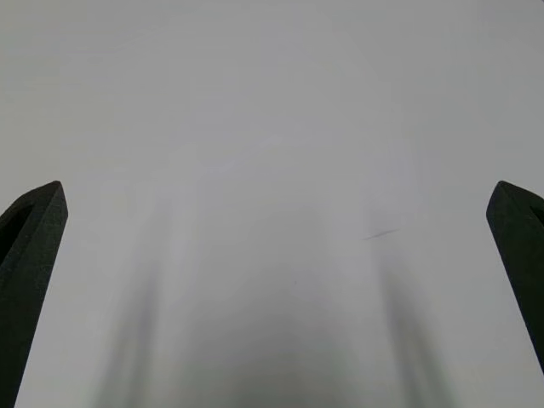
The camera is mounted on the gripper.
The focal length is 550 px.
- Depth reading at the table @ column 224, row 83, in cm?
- 39.1 cm
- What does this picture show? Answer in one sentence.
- Two dark gripper fingers reach in from the left and right edges over a plain, pale grey surface with soft reflections and a faint thin mark.
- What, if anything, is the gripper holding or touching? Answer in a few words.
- Nothing between its fingers
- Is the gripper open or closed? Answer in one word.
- Open
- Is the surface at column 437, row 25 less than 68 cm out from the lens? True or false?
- true
